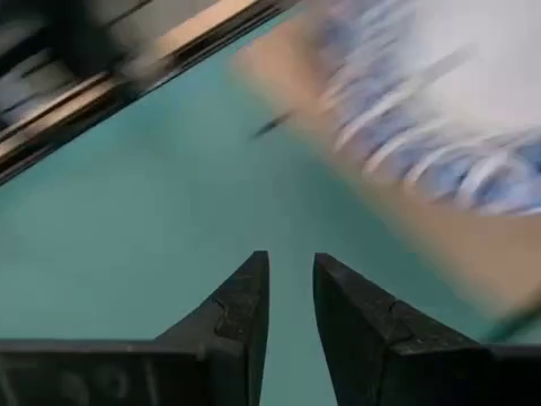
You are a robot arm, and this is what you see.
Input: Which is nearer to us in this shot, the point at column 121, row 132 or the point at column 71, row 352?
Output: The point at column 71, row 352 is closest.
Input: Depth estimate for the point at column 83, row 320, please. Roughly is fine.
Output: 0.46 metres from the camera.
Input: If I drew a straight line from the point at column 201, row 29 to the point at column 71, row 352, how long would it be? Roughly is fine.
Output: Around 0.80 metres.
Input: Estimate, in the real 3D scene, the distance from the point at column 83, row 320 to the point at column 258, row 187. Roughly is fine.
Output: Approximately 0.30 metres.
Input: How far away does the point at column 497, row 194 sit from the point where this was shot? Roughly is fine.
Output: The depth is 0.24 metres.
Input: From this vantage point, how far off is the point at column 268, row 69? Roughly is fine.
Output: I'd say 0.44 metres.
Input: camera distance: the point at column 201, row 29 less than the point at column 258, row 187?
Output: nope
